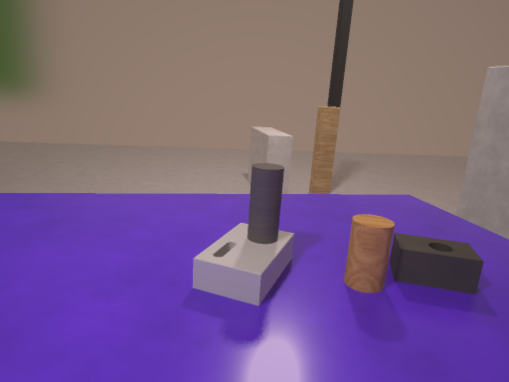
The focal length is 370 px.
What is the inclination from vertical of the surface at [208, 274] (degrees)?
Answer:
0 degrees
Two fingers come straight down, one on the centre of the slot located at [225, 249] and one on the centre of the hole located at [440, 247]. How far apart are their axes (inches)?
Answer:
7 in
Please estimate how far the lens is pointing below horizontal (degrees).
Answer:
15 degrees
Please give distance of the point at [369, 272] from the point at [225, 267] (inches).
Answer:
4 in
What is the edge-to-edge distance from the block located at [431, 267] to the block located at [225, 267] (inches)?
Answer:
3 in
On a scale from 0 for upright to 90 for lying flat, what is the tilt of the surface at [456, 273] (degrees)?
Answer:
0 degrees
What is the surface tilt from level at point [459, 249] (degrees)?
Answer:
0 degrees
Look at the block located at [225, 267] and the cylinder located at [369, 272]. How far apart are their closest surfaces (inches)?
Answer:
2 in
